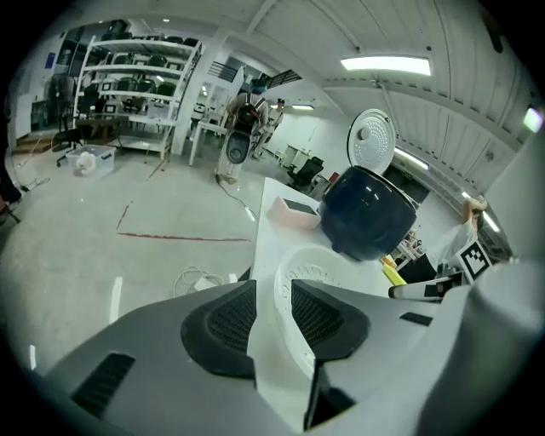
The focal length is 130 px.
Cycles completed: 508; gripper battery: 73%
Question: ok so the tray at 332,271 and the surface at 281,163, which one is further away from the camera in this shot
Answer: surface at 281,163

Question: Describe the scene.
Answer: A wrist camera looks past dark gripper fingers at a white table holding a dark cooking appliance and a white basket-like item. Behind it is a large workshop-like room with a shiny pale floor, metal shelving and bright ceiling lights.

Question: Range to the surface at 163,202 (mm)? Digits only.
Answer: 1066

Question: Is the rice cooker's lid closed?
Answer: No, the rice cooker's lid is standing open.

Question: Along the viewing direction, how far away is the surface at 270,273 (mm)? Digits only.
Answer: 184

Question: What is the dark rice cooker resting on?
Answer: The dark rice cooker is on the white table.

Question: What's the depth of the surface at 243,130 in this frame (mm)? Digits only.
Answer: 1496

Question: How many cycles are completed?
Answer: 508 cycles

